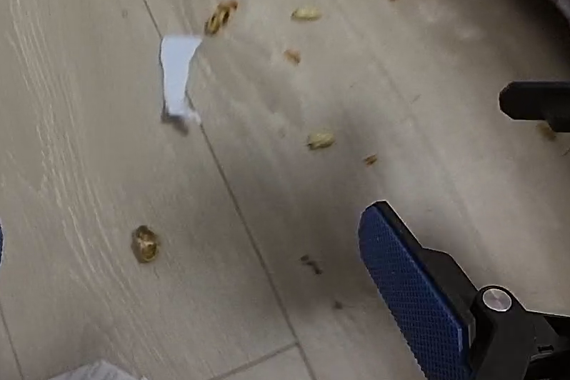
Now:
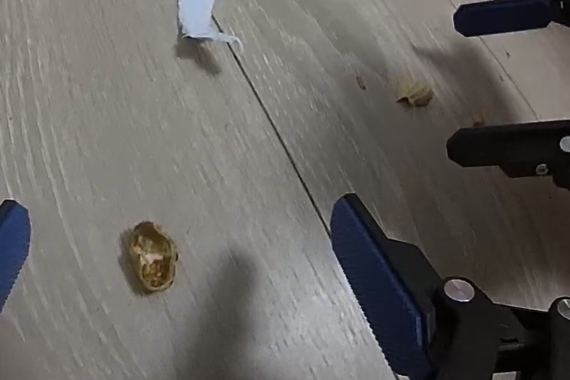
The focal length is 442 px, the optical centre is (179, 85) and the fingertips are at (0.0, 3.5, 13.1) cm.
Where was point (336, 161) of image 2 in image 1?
[258, 189]
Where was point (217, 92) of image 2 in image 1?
[186, 146]
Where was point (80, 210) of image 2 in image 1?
[108, 219]
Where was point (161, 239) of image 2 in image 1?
[151, 234]
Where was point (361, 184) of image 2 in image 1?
[273, 205]
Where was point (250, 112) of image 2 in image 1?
[205, 158]
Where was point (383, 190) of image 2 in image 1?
[287, 206]
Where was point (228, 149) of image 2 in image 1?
[191, 182]
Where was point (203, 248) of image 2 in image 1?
[175, 239]
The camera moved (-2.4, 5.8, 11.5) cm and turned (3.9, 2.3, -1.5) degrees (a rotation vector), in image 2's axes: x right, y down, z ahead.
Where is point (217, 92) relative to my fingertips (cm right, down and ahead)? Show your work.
Same point in image 1: (186, 146)
Lens distortion: small
Without the rotation = (186, 146) rotated by (-3.9, -2.3, 1.5) degrees = (166, 177)
Parallax in y = 177 - 92 = 85 px
Pixels from centre = 177 - 85 = 92 px
Depth = (focal length * move down - pixels from centre * move ahead) / parallax = (442 * 5.8 - 92 * 11.5) / 85 = (2563.6 - 1058) / 85 = 1505.6 / 85 = 17.7 cm
Right of the camera = (x - centre x) * depth / focal length = (217 - 179) * 17.7 / 442 = 1.5 cm
Down from the camera = (y - centre y) * depth / focal length = (92 - 85) * 17.7 / 442 = 0.3 cm
From the fingertips = (right, down, depth) - fingertips = (1.5, 0.3, 17.7) - (0.0, 3.5, 13.1) = (1.5, -3.2, 4.6) cm
Is that point where the fingertips would close? no
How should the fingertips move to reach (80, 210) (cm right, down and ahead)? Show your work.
Same point in image 1: (108, 219)
Lens distortion: too large to triangulate
Depth: about 14.0 cm
Right of the camera: about -3.3 cm
Down from the camera: about 4.1 cm
From the fingertips = (right, down, depth) - fingertips = (-3.3, 4.1, 14.0) - (0.0, 3.5, 13.1) = (-3.3, 0.6, 0.9) cm
Is that point where the fingertips would close? maybe
